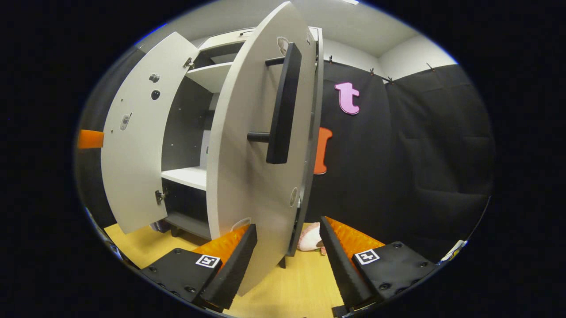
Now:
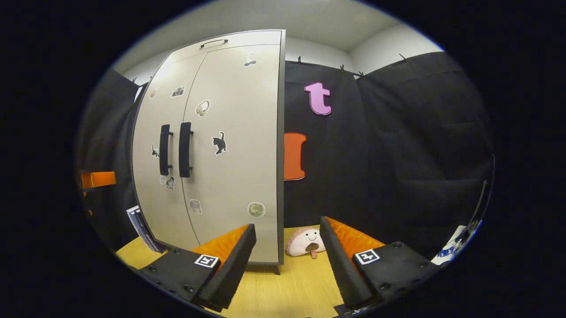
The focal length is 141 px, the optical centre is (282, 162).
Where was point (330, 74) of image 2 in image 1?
[360, 76]
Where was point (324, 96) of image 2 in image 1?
[353, 96]
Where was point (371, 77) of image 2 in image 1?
[399, 83]
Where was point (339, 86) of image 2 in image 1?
[368, 88]
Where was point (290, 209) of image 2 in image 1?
[304, 205]
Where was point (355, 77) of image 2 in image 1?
[384, 81]
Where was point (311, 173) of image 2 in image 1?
[332, 169]
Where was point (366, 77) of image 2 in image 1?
[395, 83]
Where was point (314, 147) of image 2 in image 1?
[338, 144]
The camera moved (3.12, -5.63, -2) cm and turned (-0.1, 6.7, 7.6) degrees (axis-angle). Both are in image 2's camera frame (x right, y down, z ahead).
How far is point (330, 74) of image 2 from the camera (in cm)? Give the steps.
Match in image 1: (360, 76)
Lens distortion: too large to triangulate
Depth by eye: about 87.7 cm
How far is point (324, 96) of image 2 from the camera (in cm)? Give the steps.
Match in image 1: (353, 96)
Lens distortion: too large to triangulate
Depth by eye: about 87.2 cm
